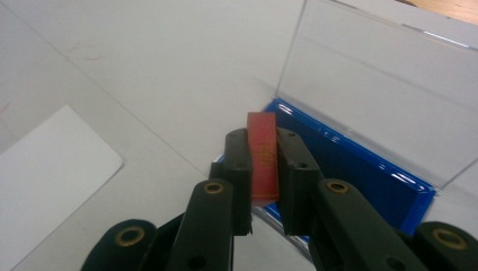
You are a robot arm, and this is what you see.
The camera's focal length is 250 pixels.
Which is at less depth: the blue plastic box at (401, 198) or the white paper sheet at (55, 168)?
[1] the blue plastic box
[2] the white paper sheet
[1]
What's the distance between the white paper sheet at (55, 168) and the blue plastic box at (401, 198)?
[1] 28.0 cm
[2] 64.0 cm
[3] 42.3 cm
[1]
